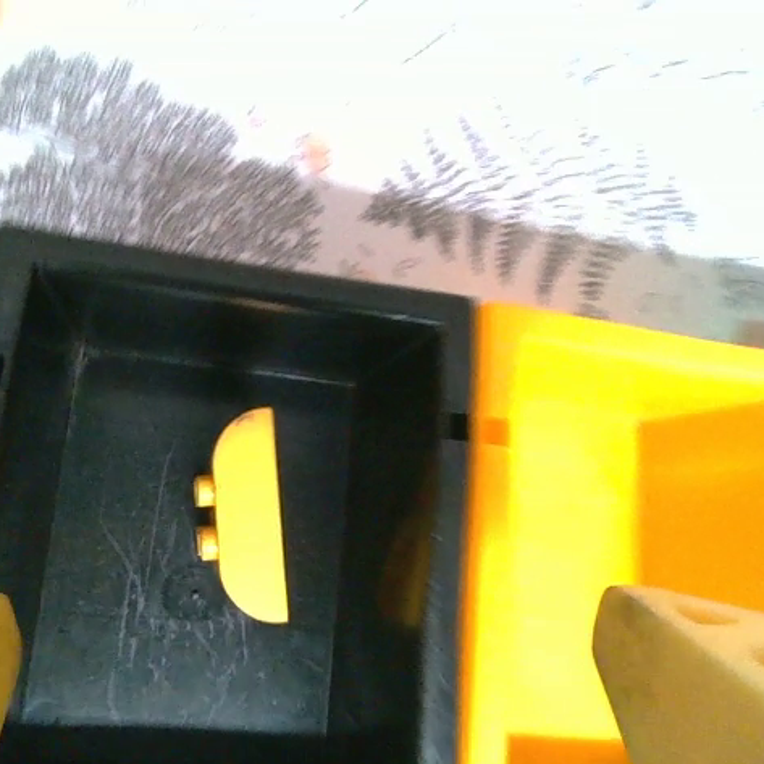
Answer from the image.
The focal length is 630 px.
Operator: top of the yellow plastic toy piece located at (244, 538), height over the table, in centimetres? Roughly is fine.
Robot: 3 centimetres
